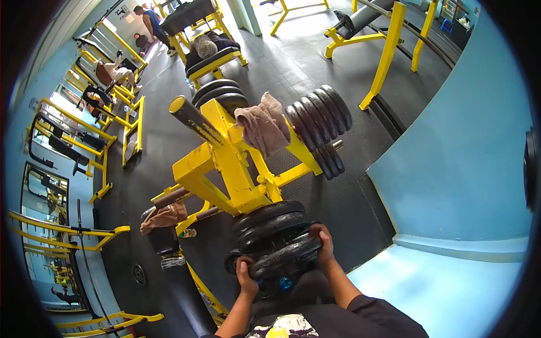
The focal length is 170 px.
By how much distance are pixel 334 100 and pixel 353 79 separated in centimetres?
147.8

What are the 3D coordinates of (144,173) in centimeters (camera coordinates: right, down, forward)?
(-176.4, 3.0, 192.9)

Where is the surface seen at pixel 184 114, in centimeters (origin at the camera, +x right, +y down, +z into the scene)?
(-17.3, -11.2, 29.9)

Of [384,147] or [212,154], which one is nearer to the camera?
[212,154]

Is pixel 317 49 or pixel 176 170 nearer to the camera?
pixel 176 170

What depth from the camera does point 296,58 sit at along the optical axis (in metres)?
1.767

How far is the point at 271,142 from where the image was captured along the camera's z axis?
464mm

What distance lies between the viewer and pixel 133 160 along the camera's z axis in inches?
75.14

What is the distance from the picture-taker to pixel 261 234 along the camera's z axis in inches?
16.98

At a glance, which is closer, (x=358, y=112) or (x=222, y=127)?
(x=222, y=127)

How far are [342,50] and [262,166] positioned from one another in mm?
1665

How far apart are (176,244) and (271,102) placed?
3.367 ft

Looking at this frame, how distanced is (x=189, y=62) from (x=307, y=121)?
168.3cm

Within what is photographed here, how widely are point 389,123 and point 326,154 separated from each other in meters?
0.940

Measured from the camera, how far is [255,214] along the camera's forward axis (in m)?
0.460

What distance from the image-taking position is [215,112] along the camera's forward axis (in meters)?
0.520

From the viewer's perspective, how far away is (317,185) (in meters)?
1.370

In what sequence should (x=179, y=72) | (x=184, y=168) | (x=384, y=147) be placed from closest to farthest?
(x=184, y=168) → (x=384, y=147) → (x=179, y=72)

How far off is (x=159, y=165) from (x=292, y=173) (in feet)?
5.999

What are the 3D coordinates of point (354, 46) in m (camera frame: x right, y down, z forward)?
(0.941, -1.428, 1.436)

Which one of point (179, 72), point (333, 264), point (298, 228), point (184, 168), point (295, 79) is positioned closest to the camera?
point (333, 264)

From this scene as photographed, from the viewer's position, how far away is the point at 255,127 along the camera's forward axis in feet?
1.454

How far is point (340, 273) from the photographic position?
422 millimetres
